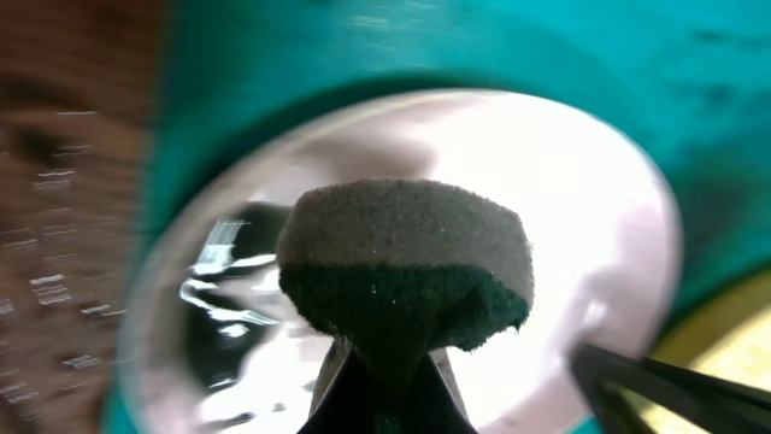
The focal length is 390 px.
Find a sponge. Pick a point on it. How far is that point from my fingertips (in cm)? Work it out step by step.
Where the fingertips would meet: at (383, 356), depth ≈ 9.5 cm
Sponge: at (402, 252), depth ≈ 7.0 cm
Forward = object depth - fingertip depth = 7.0 - 9.5 = -2.5 cm
Right of the fingertips ≈ 0.4 cm
Down from the fingertips ≈ -2.8 cm
Distance = sqrt(forward^2 + right^2 + down^2) = sqrt((-2.5)^2 + 0.4^2 + (-2.8)^2) = 3.8 cm
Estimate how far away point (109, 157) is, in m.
0.104
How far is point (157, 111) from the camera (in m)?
0.101
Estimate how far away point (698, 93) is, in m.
0.132
